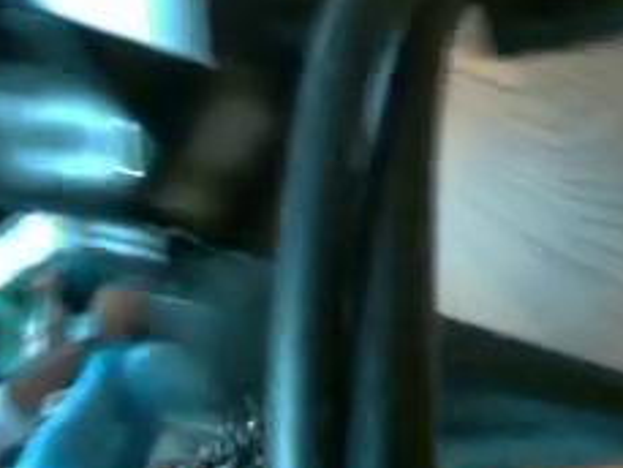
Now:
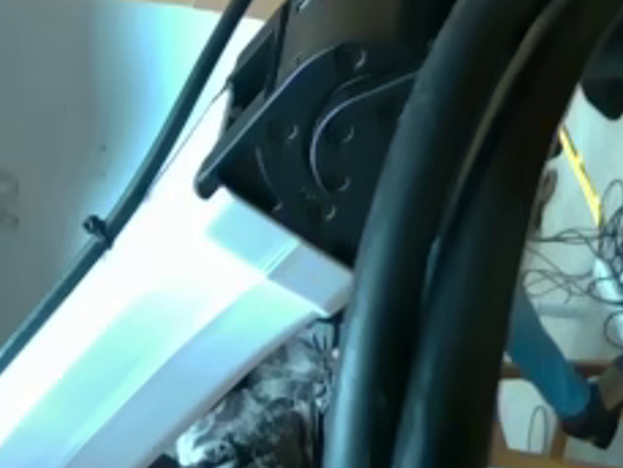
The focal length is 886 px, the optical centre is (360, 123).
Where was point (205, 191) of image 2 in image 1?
moved
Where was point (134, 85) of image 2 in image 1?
out of view
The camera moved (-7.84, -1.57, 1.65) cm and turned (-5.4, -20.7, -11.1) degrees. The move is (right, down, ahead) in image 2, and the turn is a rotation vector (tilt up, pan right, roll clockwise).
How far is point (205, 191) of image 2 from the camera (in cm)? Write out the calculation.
Match in image 1: it moved, so can't triangulate
Depth by eye ~ 22.4 cm
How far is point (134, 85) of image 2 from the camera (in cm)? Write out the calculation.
Match in image 1: out of view, so can't triangulate
Depth by eye ~ 424.1 cm
